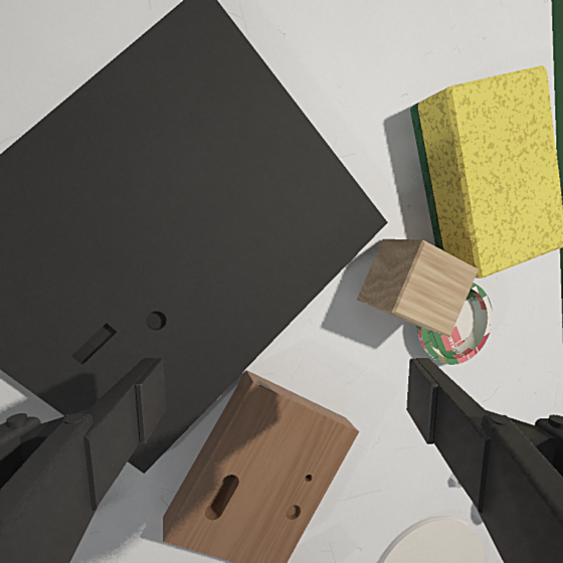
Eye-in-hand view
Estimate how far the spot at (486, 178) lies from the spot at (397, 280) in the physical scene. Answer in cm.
about 7 cm
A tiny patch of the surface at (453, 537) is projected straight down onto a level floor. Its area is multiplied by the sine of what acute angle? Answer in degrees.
about 90 degrees
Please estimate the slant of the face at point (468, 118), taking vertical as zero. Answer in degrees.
about 90 degrees
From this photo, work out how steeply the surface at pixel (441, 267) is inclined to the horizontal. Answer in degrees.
about 0 degrees
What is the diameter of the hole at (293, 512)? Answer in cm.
about 1 cm
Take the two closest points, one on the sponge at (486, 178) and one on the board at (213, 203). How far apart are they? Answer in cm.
about 3 cm
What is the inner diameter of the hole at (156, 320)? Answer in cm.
about 1 cm
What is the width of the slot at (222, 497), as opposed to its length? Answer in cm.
about 1 cm
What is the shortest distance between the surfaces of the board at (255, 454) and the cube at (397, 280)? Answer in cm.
about 7 cm
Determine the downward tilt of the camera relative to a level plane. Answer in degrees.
about 72 degrees
